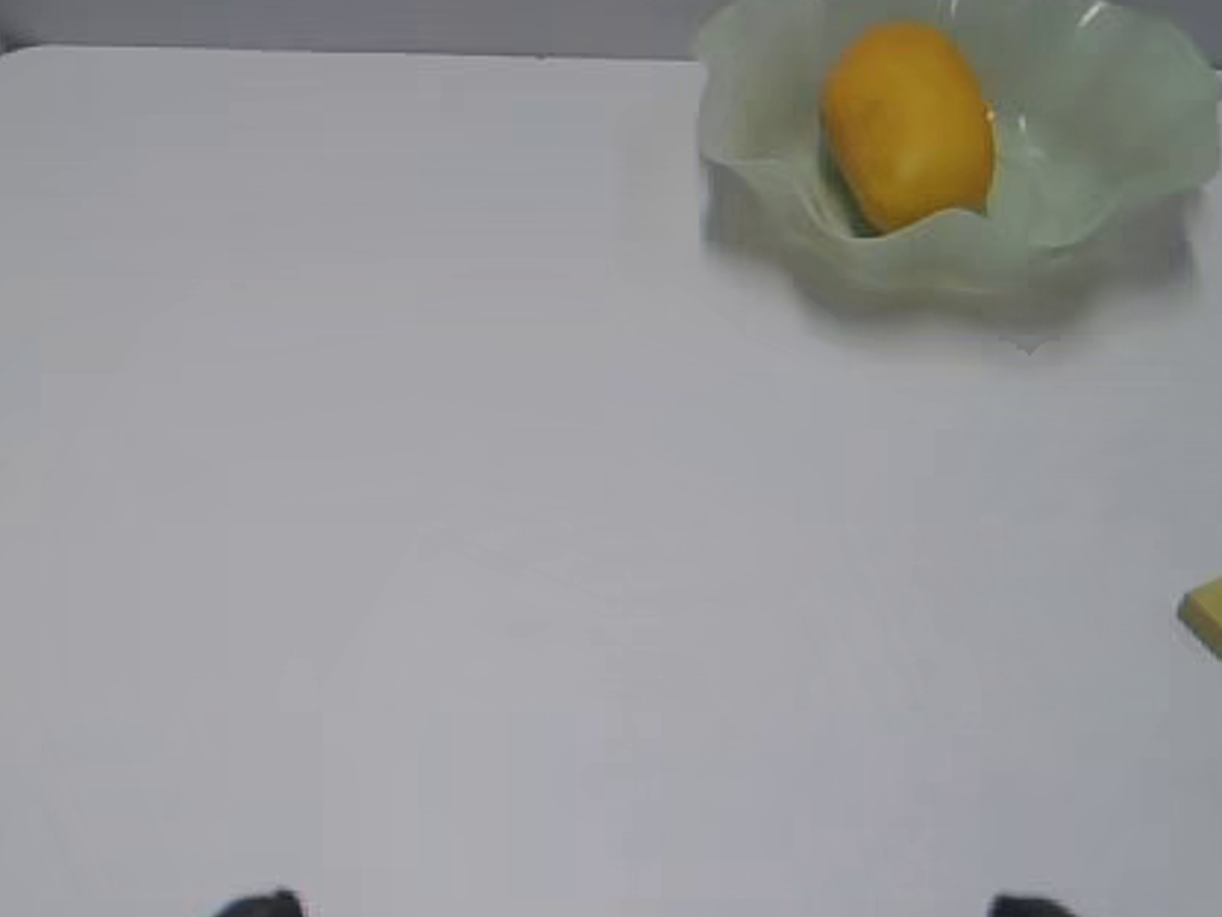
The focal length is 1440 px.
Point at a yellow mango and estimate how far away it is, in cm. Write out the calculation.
Position in the image: (903, 98)
Opposite edges: (830, 140), (984, 104)
Apparent size = √((984 − 830)² + (140 − 104)²) = 158 px
Physical size ≈ 6.2 cm
Distance from the camera = focal length × physical size / apparent size = 1440 × 6.2 / 158 = 56.5 cm
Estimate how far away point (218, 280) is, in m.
0.569
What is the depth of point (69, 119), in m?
0.644
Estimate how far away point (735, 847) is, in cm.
40.1
